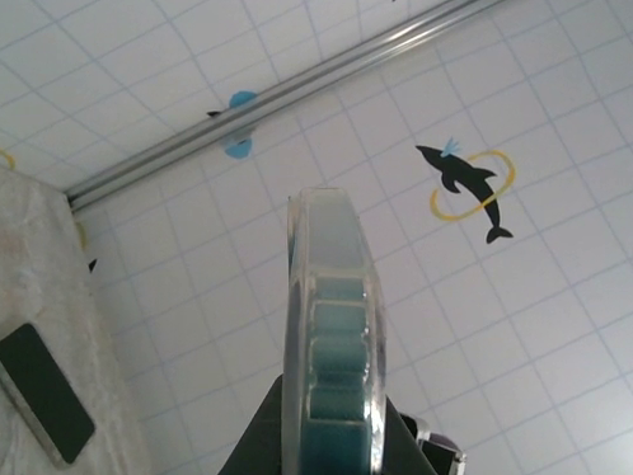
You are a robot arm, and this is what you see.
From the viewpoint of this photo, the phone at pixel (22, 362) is 0.50 m away.
